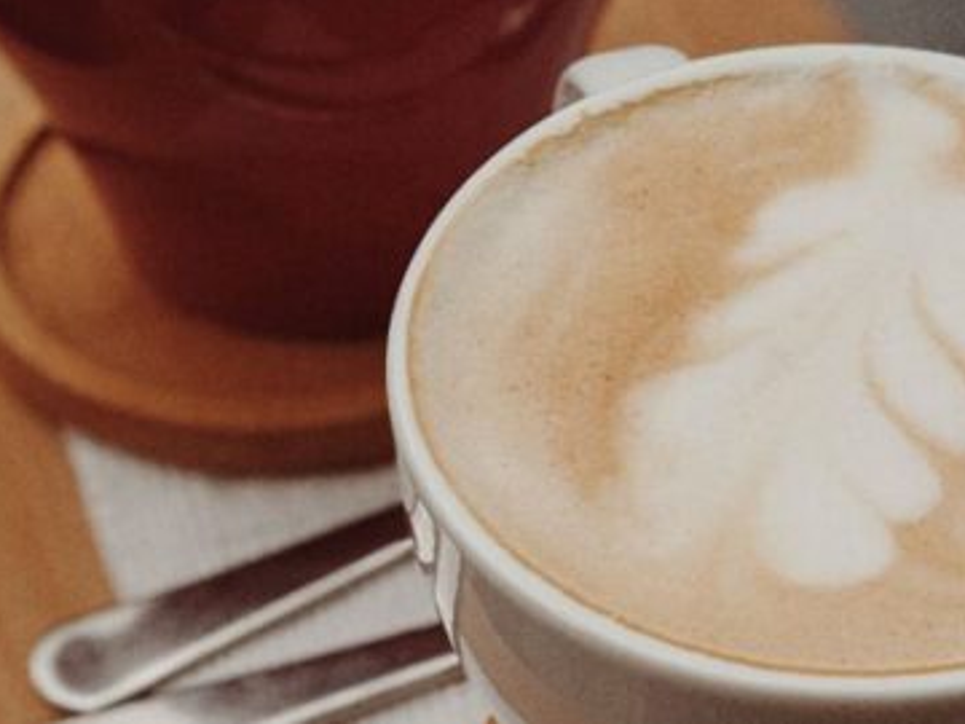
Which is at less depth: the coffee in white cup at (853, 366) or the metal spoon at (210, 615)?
coffee in white cup
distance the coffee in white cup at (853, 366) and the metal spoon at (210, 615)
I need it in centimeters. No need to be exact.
9
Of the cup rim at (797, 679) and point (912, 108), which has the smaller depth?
cup rim at (797, 679)
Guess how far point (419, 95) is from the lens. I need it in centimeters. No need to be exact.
38
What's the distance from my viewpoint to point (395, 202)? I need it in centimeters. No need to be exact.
40
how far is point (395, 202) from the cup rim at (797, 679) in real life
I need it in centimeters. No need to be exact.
12
